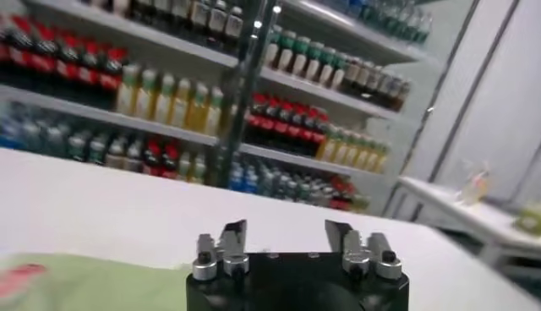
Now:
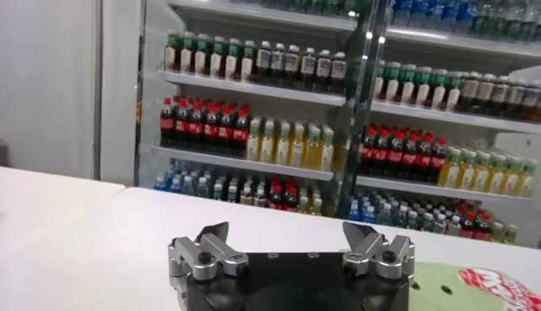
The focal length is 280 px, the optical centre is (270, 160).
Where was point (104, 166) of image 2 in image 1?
out of view
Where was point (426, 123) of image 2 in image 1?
[312, 99]
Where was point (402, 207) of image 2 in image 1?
[283, 177]
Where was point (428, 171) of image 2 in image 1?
[308, 144]
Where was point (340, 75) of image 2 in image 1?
[234, 33]
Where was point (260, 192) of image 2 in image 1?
[134, 152]
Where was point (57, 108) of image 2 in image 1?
out of view
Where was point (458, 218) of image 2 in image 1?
[329, 190]
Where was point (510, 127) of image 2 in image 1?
[378, 112]
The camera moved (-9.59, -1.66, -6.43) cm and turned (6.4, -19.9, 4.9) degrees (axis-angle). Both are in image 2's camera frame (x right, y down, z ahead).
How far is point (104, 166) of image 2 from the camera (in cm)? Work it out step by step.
Match in image 1: out of view, so can't triangulate
Estimated depth ≈ 203.3 cm
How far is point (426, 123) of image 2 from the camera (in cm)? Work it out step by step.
Match in image 1: (312, 99)
Lens distortion: small
With the camera's turn undone = (312, 99) rotated by (-6.4, 19.9, -4.9) degrees = (415, 118)
Parallax in x = 415 − 426 = -11 px
Pixels from centre = 415 − 270 = 145 px
Depth = (focal length × move right − pixels from centre × move ahead) / parallax = (280 × (-9.59) − 145 × (-6.43)) / (-11) = (-2685.2 − (-932.35)) / (-11) = -1752.85 / (-11) = 159.3 cm
